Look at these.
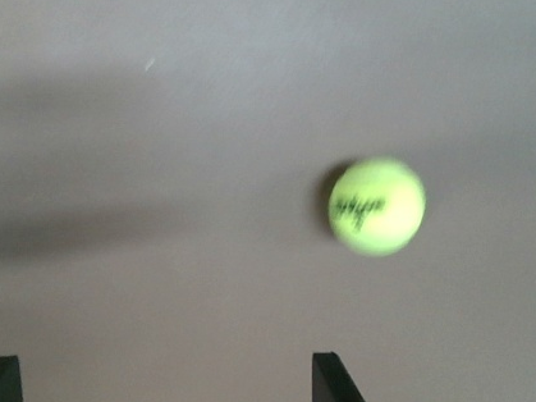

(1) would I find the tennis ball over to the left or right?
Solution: Right
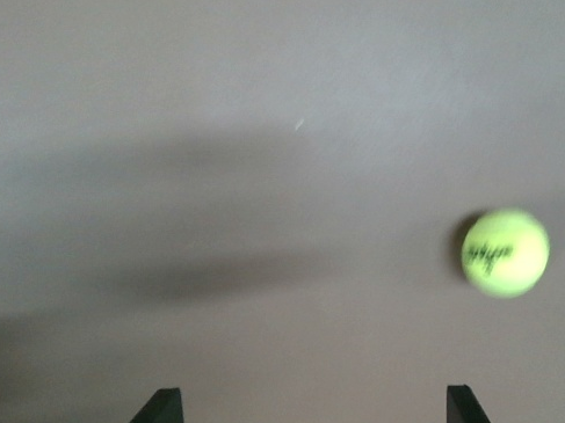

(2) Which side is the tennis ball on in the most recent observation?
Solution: Right
